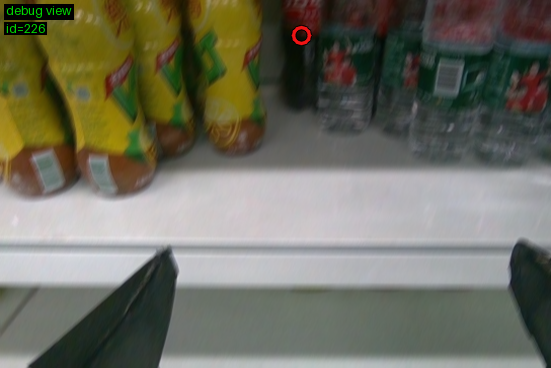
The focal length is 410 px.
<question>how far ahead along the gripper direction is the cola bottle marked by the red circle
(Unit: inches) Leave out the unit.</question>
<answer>16.7</answer>
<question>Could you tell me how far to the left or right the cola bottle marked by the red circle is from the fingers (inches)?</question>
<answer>left by 0.3</answer>
